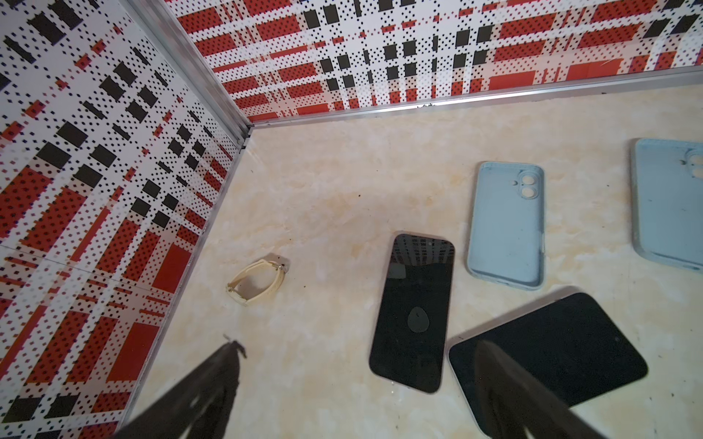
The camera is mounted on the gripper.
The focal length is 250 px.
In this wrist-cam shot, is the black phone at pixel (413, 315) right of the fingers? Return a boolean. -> True
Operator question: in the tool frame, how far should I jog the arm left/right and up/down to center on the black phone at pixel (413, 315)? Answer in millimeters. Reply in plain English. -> To center the black phone at pixel (413, 315) on the tool axis, the gripper moves 63 mm right and 121 mm down.
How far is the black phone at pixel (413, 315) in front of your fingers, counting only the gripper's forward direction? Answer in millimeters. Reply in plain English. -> Counting only the direction the gripper points, the black phone at pixel (413, 315) is ahead of the jaw tips by 132 mm.
